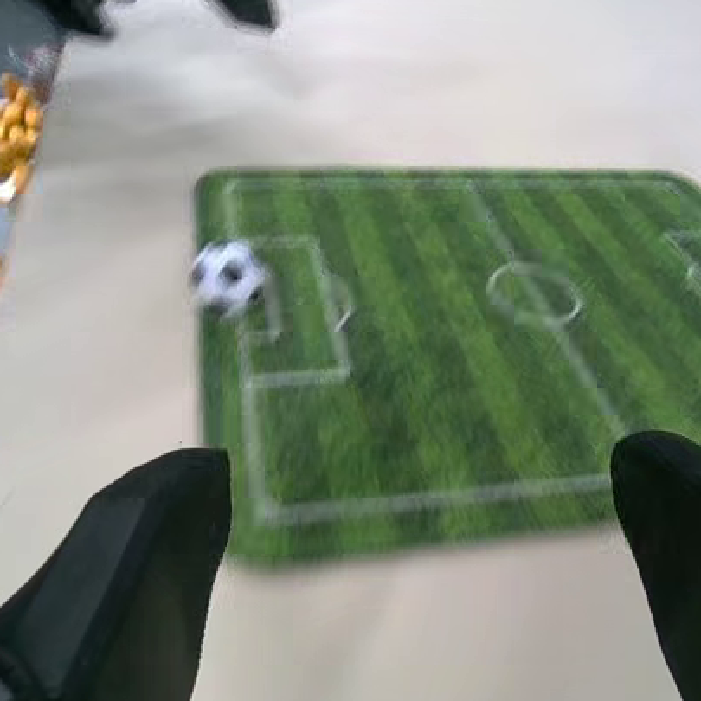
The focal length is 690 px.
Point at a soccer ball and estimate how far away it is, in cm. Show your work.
Location: (227, 276)
Endpoints: (203, 249), (251, 304)
Size in the image = √((251 − 203)² + (304 − 249)²) = 73 px
Physical size ≈ 2.2 cm
Depth = focal length × physical size / size in the image = 690 × 2.2 / 73 = 20.8 cm
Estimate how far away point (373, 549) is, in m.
0.166
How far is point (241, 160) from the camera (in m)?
0.300
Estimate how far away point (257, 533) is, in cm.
16.6
